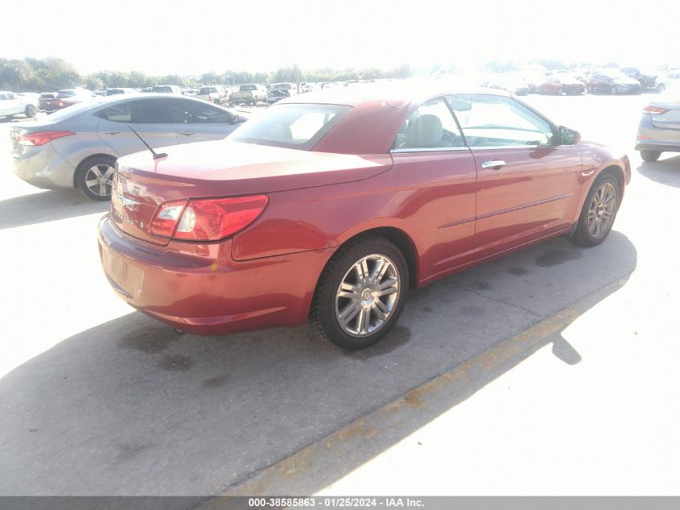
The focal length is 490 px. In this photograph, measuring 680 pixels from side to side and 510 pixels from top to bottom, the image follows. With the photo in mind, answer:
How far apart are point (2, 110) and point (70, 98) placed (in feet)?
13.8

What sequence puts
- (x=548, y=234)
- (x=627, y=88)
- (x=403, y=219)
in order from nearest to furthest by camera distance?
(x=403, y=219)
(x=548, y=234)
(x=627, y=88)

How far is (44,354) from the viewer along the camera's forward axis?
3.12 m

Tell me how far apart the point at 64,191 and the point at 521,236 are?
6.96 metres

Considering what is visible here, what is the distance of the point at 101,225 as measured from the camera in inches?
124

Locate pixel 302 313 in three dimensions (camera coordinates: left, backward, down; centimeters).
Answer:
(21, -279, 33)

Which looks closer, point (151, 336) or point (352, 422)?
point (352, 422)

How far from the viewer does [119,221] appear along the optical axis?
9.59ft

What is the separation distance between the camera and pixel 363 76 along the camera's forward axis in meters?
68.6

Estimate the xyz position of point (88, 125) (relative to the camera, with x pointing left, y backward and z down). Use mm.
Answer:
(3485, -6840, -1798)

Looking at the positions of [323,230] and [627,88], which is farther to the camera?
[627,88]

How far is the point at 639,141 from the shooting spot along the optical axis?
8.74m

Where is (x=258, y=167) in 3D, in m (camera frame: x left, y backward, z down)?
(0.43, -2.61, -0.46)

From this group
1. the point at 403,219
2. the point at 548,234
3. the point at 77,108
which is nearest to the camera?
the point at 403,219

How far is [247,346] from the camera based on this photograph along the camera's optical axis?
3223 mm

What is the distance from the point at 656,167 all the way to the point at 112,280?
9.20 m

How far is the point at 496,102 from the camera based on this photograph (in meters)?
3.97

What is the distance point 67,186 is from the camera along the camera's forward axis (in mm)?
6777

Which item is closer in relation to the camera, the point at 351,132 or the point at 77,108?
the point at 351,132

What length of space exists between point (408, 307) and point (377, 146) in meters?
1.30

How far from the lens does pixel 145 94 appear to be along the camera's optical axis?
7.46 m

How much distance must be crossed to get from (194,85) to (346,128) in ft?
226

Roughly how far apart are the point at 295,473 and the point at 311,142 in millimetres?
1896
